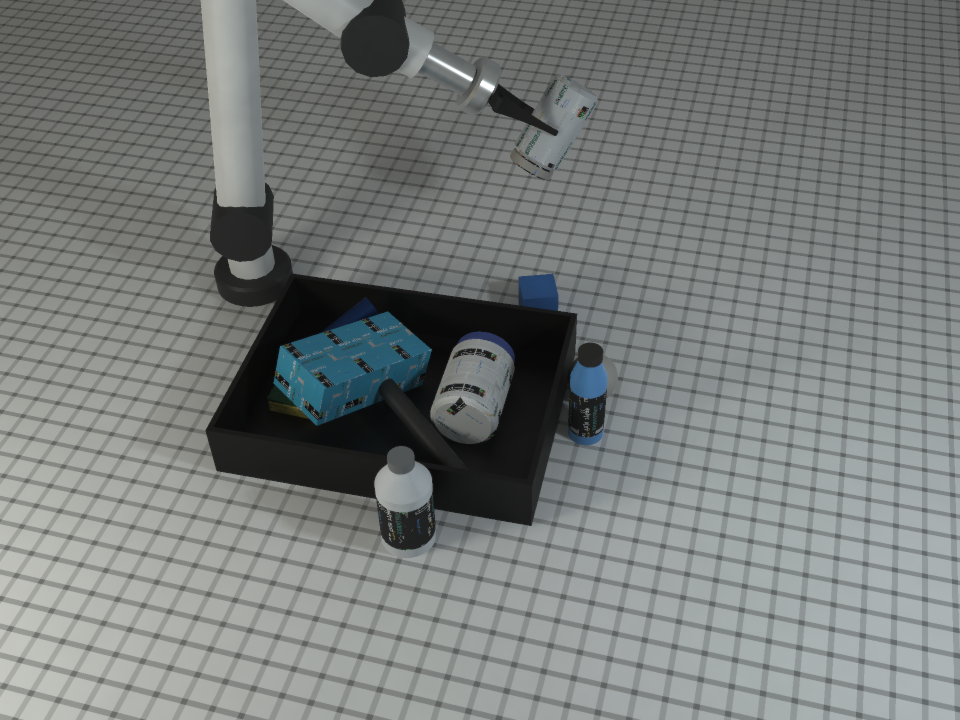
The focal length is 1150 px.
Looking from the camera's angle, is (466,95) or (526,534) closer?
(526,534)

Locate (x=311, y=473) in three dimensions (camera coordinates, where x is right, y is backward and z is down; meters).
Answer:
(-0.204, -1.391, 0.137)

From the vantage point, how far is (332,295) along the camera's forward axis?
159.0 cm

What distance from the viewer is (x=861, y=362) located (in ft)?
5.078

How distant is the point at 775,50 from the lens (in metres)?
2.147

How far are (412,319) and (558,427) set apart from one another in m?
0.265

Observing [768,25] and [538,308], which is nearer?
[538,308]

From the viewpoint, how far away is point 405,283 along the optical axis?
5.530ft

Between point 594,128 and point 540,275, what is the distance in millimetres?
464

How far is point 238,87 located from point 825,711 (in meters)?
0.992

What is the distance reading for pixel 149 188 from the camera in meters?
1.871

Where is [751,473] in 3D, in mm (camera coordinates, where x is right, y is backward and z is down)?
(333, -1413, 139)

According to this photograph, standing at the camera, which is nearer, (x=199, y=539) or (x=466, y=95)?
(x=199, y=539)

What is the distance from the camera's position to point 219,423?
55.19 inches

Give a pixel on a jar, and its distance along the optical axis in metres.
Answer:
[473,388], 1.406 metres

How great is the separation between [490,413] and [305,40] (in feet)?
3.649

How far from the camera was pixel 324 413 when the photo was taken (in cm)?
141.0

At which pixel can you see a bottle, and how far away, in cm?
[405,504], 126.4 cm

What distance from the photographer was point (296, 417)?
1.492 m
